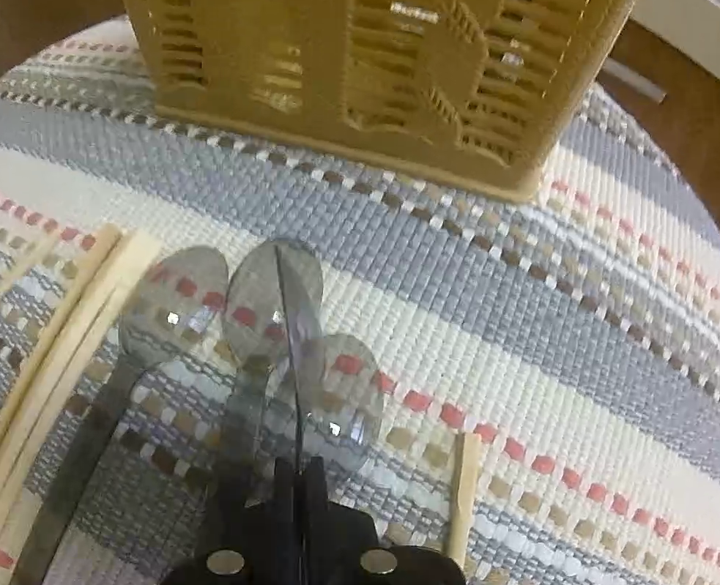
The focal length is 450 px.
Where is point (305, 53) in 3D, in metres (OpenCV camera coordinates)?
(-0.017, -0.089, 0.148)

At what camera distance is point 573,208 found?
19.4 centimetres

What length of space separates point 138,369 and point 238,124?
0.117 m

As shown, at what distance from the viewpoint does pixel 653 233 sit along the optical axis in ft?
0.641

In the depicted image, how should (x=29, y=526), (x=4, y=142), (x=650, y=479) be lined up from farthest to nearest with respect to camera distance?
(x=4, y=142)
(x=650, y=479)
(x=29, y=526)

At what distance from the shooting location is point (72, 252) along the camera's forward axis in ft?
0.522

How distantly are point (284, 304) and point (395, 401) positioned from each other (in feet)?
0.167

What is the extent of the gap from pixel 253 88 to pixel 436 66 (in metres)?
0.076

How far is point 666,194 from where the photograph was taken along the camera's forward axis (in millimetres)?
210

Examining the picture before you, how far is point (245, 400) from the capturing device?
14.0 centimetres

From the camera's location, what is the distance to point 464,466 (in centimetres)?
13.6

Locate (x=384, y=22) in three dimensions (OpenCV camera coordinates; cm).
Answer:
(1.1, -8.9, 12.9)

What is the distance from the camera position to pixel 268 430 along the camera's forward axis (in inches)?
5.37

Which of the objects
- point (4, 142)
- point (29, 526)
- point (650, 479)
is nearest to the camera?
point (29, 526)

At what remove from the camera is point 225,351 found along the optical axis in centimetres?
14.7

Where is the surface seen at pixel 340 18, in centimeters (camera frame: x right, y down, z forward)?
(-0.3, -9.2, 13.1)

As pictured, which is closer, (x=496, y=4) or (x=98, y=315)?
(x=496, y=4)

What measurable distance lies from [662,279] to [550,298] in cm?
7.4

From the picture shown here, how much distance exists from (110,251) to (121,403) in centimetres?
6.3

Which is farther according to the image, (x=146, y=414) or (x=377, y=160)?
(x=377, y=160)

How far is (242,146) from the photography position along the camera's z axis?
0.189 meters

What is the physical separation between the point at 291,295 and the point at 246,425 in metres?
0.048

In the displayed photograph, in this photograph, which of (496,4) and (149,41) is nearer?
(496,4)
